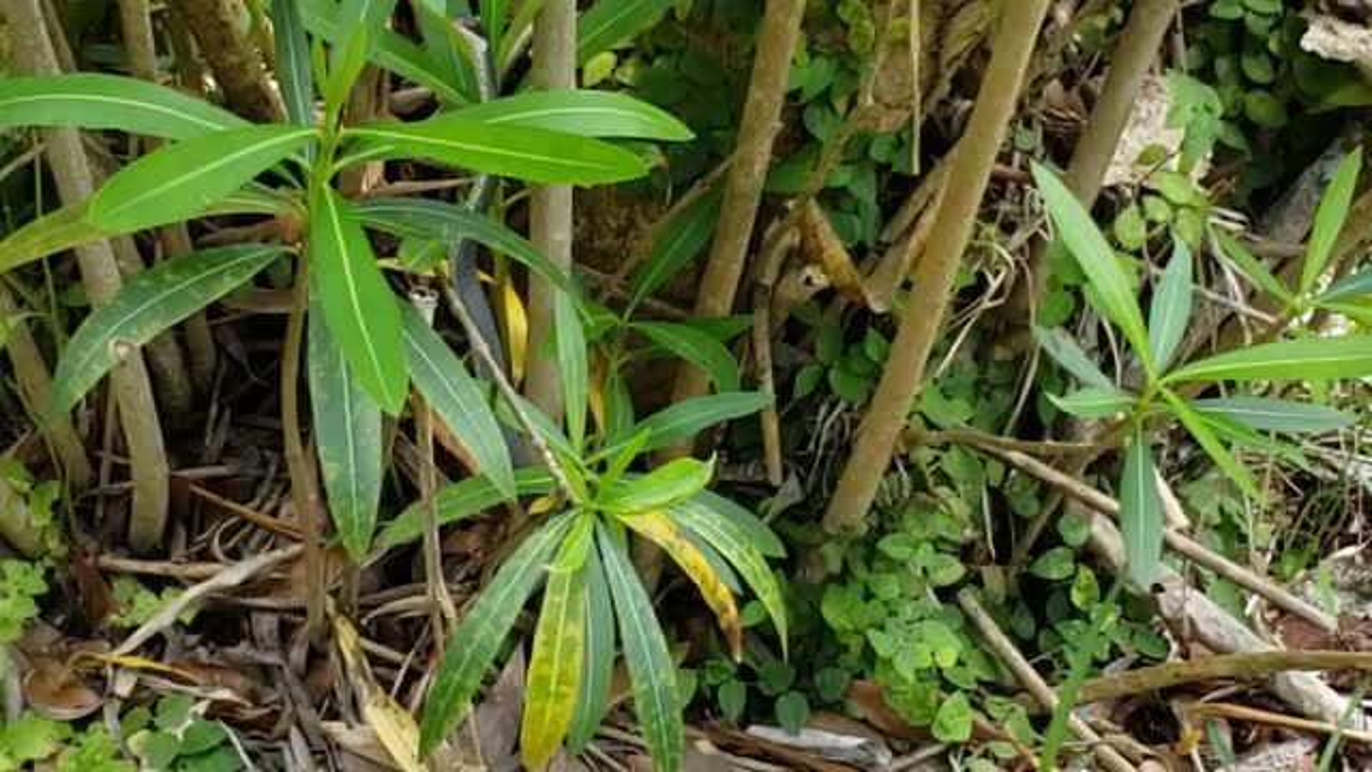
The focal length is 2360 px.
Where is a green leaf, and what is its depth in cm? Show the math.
Location: (506, 151)
Endpoints: (346, 129), (646, 168)
Size in pixels = √((646 - 346)² + (168 - 129)²) = 303 px
True size ≈ 14.4 cm
Depth = focal length · true size / size in pixels = 2360 · 14.4 / 303 = 112.2 cm
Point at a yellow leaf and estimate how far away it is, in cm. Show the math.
Location: (693, 571)
Endpoints: (648, 513), (742, 655)
Size in pixels = √((742 - 648)² + (655 - 513)²) = 170 px
True size ≈ 9.4 cm
Depth = focal length · true size / size in pixels = 2360 · 9.4 / 170 = 130.5 cm
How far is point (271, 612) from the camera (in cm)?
149.5
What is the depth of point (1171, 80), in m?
1.517
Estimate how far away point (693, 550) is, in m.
1.311
